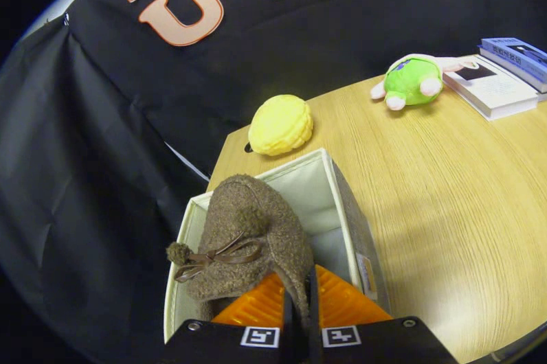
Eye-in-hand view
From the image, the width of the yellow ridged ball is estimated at 145 mm.
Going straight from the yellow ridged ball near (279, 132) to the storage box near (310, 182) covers 256 mm.
